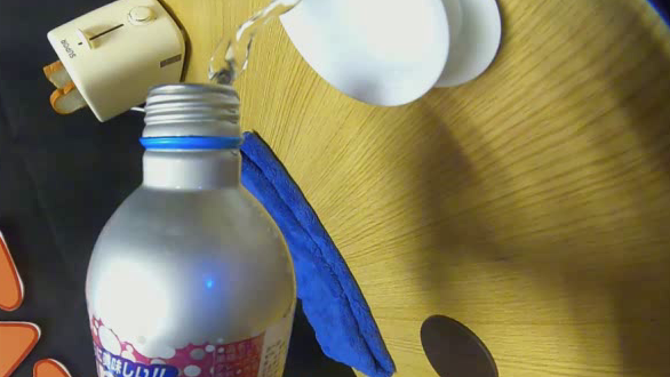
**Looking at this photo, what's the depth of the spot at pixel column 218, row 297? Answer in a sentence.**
From the viewpoint of this photo, the spot at pixel column 218, row 297 is 76 millimetres away.

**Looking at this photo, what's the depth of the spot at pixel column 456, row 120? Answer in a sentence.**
From the viewpoint of this photo, the spot at pixel column 456, row 120 is 181 millimetres away.

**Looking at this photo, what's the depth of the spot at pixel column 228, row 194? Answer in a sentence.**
From the viewpoint of this photo, the spot at pixel column 228, row 194 is 89 millimetres away.

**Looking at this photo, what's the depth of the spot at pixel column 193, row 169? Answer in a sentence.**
From the viewpoint of this photo, the spot at pixel column 193, row 169 is 83 millimetres away.

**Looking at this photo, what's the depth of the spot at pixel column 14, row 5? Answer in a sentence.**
From the viewpoint of this photo, the spot at pixel column 14, row 5 is 364 millimetres away.

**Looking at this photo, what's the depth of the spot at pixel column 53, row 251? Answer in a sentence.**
From the viewpoint of this photo, the spot at pixel column 53, row 251 is 376 millimetres away.

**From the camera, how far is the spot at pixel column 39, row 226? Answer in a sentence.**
In this image, the depth of the spot at pixel column 39, row 226 is roughly 371 millimetres.

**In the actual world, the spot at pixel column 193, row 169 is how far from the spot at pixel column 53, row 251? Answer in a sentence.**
The segment joining the spot at pixel column 193, row 169 and the spot at pixel column 53, row 251 has a length of 458 millimetres.

